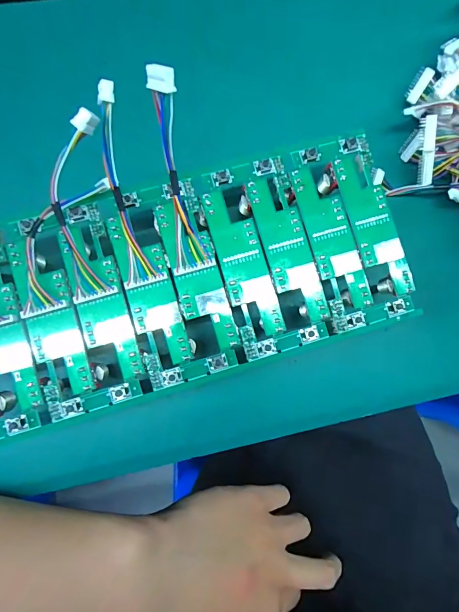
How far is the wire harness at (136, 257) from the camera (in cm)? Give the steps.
Edges: (106, 80), (145, 282)
Physical span ≈ 9.2 cm
Apparent span = √((145 − 106)² + (282 − 80)²) = 206 px
Focal length ≈ 360 px
Depth = focal length × physical span / apparent span = 360 × 9.2 / 206 = 16.1 cm
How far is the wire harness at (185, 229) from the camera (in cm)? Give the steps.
Edges: (160, 65), (194, 267)
Physical span ≈ 9.2 cm
Apparent span = √((194 − 160)² + (267 − 65)²) = 205 px
Depth = focal length × physical span / apparent span = 360 × 9.2 / 205 = 16.2 cm
